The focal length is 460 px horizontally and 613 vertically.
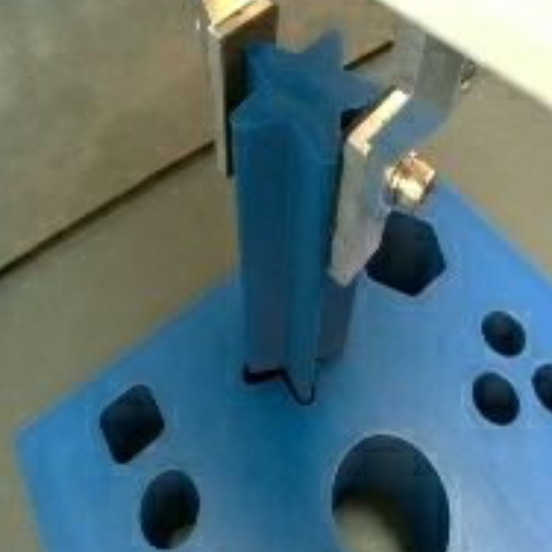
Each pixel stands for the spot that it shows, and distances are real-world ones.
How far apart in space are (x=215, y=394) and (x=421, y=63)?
13.1cm

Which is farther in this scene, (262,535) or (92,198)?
(92,198)

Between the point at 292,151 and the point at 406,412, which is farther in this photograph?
the point at 406,412

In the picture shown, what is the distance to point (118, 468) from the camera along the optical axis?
0.18m

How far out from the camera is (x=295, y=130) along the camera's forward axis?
12.0 centimetres

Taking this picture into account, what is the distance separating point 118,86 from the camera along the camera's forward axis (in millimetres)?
315

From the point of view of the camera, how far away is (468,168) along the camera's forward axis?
0.34 m

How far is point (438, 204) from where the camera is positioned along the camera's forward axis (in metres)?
0.25

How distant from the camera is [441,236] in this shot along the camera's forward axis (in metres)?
0.24

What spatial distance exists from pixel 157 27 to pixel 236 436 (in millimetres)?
237

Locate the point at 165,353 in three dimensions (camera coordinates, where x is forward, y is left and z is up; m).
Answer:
(0.205, 0.049, -0.026)

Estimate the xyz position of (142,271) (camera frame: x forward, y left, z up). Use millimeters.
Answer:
(294, 86, 2)

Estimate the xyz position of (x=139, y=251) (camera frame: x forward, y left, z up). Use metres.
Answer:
(0.302, 0.090, 0.012)

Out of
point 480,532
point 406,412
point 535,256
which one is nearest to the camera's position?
point 480,532

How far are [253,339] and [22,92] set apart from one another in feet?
0.73

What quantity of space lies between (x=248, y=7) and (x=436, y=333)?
134 millimetres

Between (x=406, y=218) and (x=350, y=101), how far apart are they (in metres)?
0.13

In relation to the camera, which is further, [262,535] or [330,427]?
[330,427]

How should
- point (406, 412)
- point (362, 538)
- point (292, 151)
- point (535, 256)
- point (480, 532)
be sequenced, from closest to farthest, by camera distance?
point (292, 151)
point (480, 532)
point (406, 412)
point (362, 538)
point (535, 256)

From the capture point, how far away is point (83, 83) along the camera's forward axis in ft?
1.00

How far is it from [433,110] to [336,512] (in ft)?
0.52

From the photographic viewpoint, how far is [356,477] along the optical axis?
0.21 meters

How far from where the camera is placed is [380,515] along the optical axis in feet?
0.71
